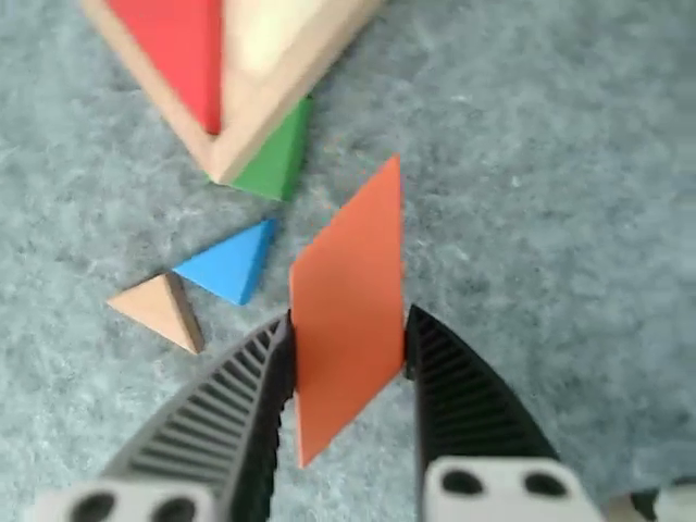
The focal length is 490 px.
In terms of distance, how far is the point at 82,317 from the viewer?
8.93 inches

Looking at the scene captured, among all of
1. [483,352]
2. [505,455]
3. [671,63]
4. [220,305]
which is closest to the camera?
[505,455]

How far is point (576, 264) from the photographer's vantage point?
15.0cm

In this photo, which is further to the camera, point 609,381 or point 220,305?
point 220,305

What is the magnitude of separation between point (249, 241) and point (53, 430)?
0.519 ft

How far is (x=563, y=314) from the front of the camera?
0.501 feet

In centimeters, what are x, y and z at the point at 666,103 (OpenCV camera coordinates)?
(8.8, -4.4, 13.6)

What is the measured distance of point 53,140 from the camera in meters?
0.218

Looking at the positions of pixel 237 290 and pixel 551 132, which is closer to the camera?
pixel 551 132

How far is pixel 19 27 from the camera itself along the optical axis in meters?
0.217

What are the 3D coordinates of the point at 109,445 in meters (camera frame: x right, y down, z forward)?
(-0.111, 0.086, 0.233)

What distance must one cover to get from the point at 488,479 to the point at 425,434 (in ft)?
0.051

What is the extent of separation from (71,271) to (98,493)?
182 mm

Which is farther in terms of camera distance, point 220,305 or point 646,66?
point 220,305

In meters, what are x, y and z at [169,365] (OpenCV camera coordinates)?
(-0.076, 0.045, 0.212)

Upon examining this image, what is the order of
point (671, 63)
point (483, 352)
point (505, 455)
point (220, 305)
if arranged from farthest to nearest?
1. point (220, 305)
2. point (483, 352)
3. point (671, 63)
4. point (505, 455)

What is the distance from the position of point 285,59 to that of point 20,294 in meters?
0.181

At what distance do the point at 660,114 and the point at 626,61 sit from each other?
0.018m

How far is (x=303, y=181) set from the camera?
17.7cm

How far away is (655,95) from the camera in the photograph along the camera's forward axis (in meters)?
0.136

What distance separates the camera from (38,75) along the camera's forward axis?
0.216m

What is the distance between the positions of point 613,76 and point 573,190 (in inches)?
1.30

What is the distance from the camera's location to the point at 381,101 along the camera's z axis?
0.536 ft
